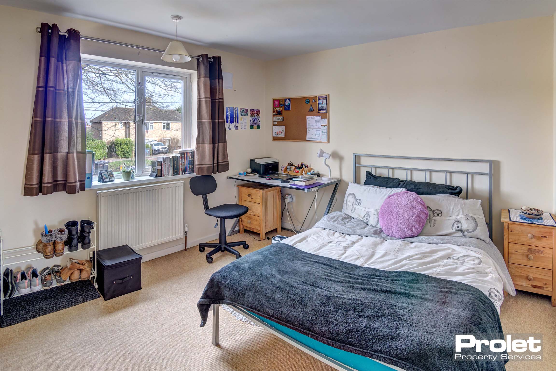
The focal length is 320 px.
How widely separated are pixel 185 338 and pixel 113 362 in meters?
0.44

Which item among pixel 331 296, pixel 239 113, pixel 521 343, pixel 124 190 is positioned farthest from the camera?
pixel 239 113

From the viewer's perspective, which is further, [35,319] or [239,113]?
[239,113]

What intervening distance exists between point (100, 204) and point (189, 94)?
165 cm

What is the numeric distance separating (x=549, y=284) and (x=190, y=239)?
3508 mm

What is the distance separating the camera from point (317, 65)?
4.02m

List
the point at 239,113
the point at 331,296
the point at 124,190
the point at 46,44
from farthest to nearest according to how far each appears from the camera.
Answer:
the point at 239,113 > the point at 124,190 > the point at 46,44 > the point at 331,296

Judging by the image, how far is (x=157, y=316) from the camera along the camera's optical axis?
8.04 ft

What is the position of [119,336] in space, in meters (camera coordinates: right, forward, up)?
(-1.10, 2.21, -1.04)

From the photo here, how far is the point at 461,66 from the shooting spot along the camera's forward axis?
10.1 feet

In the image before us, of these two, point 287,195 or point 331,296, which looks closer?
point 331,296

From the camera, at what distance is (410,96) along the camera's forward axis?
3.38 meters

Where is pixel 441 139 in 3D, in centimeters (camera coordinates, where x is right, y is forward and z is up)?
(164, 322, 47)

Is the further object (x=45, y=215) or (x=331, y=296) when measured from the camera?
(x=45, y=215)

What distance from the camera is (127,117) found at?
333 cm

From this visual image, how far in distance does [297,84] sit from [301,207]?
163cm

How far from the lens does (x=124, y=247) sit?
3.04 meters

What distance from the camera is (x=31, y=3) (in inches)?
97.1

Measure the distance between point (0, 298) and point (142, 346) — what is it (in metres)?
1.21

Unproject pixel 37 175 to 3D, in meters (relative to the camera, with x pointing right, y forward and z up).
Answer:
(-1.97, 2.62, 0.08)

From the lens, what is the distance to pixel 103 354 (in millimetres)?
2020

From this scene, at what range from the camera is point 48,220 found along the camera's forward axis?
2809 mm

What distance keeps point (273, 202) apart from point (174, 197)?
129 centimetres
